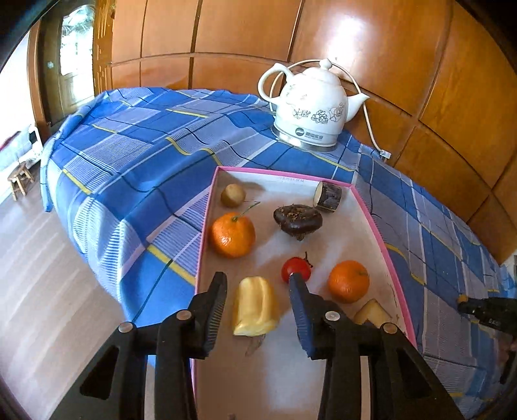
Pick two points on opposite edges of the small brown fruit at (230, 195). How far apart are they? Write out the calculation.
Real size ≈ 2.7 cm
Edge pixels: (220, 195), (245, 195)
Size in the image = 245 - 220 = 25 px
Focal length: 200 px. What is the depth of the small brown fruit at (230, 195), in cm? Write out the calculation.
Distance from the camera = focal length * real size / size in the image = 200 * 2.7 / 25 = 21.6 cm
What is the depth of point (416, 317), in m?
0.147
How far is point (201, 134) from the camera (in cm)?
32.9
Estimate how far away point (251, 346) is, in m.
0.133
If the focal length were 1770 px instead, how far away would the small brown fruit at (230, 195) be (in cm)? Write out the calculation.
Distance from the camera = focal length * real size / size in the image = 1770 * 2.7 / 25 = 191.2 cm
